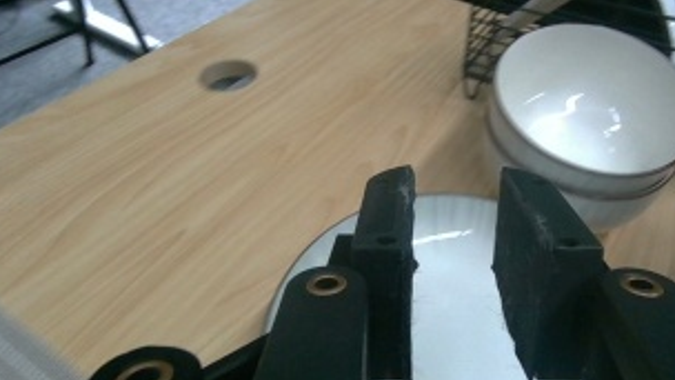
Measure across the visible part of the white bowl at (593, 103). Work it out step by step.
Real size ~ 11.2 cm
Opposite edges: (506, 51), (671, 173)
Apparent size = sqrt((671 - 506)**2 + (173 - 51)**2) = 205 px
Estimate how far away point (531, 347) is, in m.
0.08
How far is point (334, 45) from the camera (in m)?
0.46
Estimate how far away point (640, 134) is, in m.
0.27
